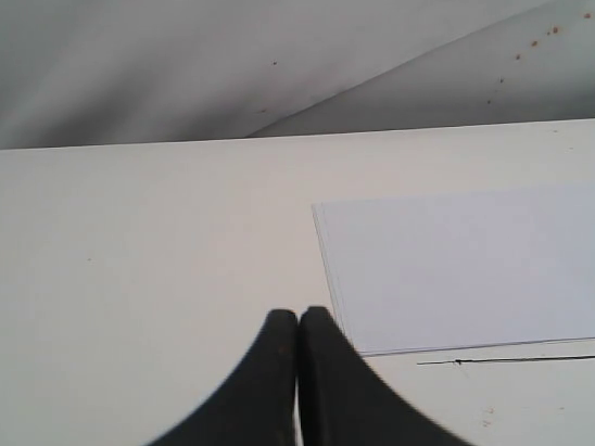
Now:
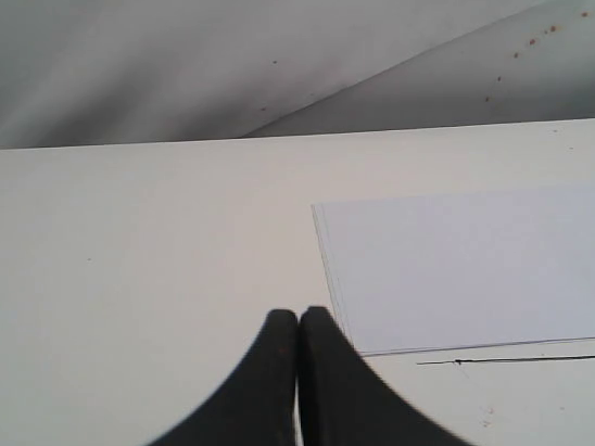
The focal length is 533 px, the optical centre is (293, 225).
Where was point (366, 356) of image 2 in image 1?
[366, 356]
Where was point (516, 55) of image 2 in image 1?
[518, 57]
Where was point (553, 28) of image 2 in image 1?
[555, 30]
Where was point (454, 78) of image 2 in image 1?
[455, 79]
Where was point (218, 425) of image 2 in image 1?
on the gripper
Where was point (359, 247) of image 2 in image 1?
[359, 247]
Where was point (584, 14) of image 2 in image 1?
[587, 15]
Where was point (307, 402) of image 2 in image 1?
on the gripper
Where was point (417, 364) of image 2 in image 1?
[417, 363]
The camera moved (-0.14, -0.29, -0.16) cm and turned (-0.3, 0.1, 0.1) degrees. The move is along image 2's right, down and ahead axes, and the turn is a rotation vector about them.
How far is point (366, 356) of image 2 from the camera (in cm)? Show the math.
Match in image 1: (366, 356)
Lens distortion: small
Corrected for the turn = (366, 356) rotated by (0.3, -0.1, -0.1) degrees = (365, 353)
Shift in y = 353 - 356 = -3 px, too small to triangulate
Estimated depth ≈ 36.8 cm
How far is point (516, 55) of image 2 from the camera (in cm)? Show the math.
Match in image 1: (518, 57)
Lens distortion: small
Corrected for the turn = (518, 57) rotated by (0.3, -0.1, -0.1) degrees = (517, 54)
Shift in x = 517 - 516 = 1 px, too small to triangulate
Estimated depth ≈ 78.7 cm
